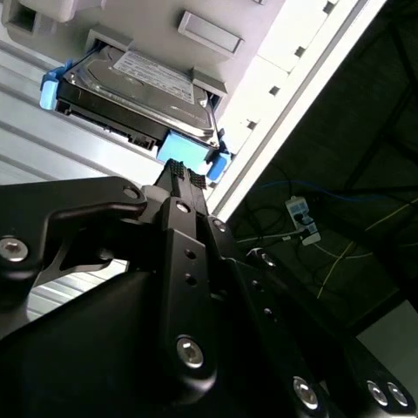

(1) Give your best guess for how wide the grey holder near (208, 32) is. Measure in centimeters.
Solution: 1.9
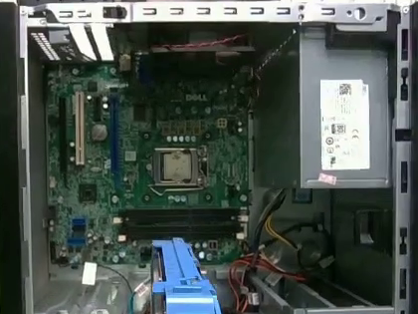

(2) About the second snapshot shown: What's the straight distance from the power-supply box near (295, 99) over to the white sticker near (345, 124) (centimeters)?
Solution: 4.8
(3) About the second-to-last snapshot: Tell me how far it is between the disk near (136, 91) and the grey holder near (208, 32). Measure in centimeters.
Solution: 12.7
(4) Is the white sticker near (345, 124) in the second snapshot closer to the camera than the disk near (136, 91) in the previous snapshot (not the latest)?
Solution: no
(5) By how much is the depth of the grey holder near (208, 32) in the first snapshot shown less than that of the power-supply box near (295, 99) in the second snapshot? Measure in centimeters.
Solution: 5.5
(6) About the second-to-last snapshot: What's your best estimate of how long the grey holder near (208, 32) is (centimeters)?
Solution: 5.6
